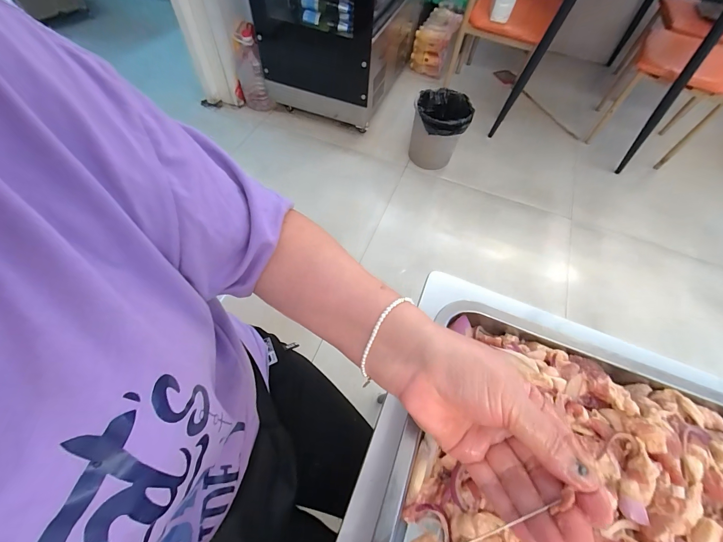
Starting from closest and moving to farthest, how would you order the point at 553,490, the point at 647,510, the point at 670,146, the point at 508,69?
the point at 553,490 < the point at 647,510 < the point at 670,146 < the point at 508,69

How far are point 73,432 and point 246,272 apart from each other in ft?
0.521

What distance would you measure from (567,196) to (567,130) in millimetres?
676

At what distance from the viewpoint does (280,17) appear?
135.0 cm

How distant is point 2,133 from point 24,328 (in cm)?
8.2

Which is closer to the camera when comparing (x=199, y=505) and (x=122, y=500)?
(x=122, y=500)

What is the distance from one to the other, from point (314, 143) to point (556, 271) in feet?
4.453

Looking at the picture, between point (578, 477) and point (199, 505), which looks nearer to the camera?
point (578, 477)

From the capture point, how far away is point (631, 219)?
62.94 inches

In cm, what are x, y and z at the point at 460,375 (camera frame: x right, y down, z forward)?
(6.3, 6.6, 20.2)

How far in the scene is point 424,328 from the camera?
22.2cm

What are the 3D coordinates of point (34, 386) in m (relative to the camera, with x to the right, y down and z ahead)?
(-0.144, 0.051, 0.139)

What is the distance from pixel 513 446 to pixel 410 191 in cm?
134.0

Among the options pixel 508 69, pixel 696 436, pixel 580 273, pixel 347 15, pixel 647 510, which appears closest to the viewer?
pixel 647 510

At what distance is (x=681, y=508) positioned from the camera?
21.6 centimetres

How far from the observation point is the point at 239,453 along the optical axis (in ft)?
1.018

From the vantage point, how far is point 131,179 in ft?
0.574

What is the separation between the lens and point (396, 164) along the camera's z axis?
5.109ft

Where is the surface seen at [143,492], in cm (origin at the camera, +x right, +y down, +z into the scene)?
(-12.1, 12.2, 17.5)

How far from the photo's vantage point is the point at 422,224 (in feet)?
4.572

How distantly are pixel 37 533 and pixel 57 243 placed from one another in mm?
134

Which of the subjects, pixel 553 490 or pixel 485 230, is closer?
pixel 553 490

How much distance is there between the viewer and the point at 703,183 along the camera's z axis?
5.293 feet
